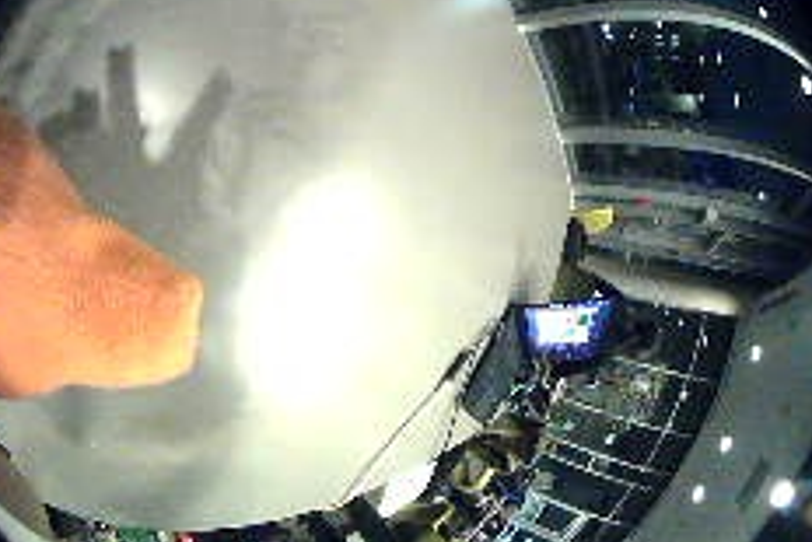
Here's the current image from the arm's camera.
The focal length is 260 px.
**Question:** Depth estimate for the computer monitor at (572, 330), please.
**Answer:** roughly 0.529 metres

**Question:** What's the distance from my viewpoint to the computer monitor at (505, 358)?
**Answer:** roughly 0.579 metres

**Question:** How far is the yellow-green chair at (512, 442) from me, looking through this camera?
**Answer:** roughly 1.116 metres

